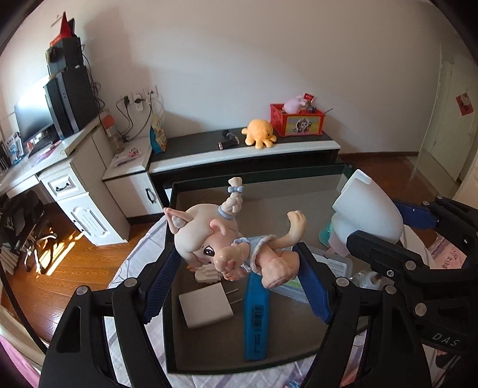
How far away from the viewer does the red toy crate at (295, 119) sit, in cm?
Around 104 cm.
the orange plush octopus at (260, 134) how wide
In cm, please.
Close to 18 cm.
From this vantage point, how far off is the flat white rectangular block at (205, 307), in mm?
Looks like 162 mm.
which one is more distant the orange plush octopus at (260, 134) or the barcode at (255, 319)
The farther one is the orange plush octopus.
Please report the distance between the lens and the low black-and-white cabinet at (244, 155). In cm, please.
The depth is 96 cm.
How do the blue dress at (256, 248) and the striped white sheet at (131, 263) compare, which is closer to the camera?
That would be the blue dress.
